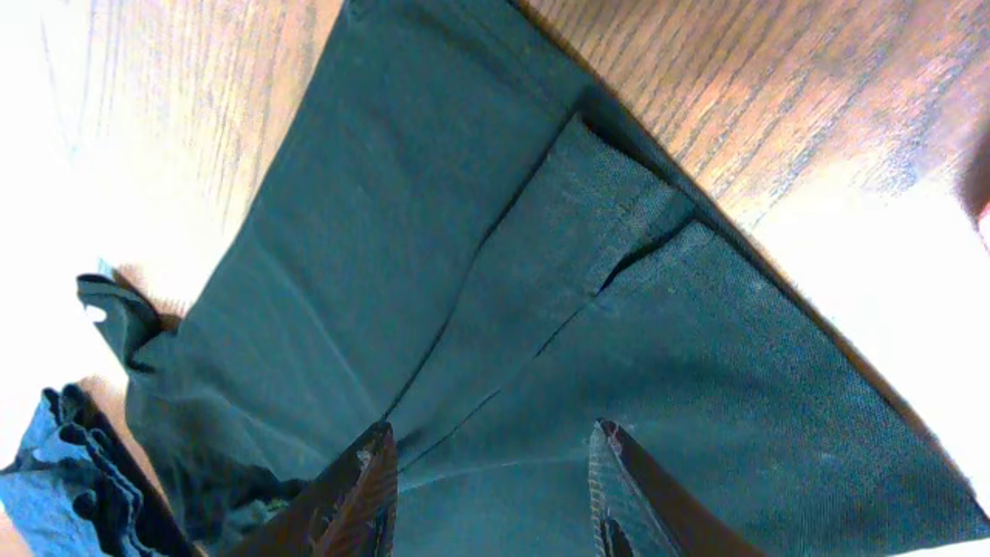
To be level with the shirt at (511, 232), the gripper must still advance 12.9cm.
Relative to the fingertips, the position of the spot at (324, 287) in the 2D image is higher.
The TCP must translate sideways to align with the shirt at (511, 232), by 0.8cm to the right.
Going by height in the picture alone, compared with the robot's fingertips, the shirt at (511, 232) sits higher.
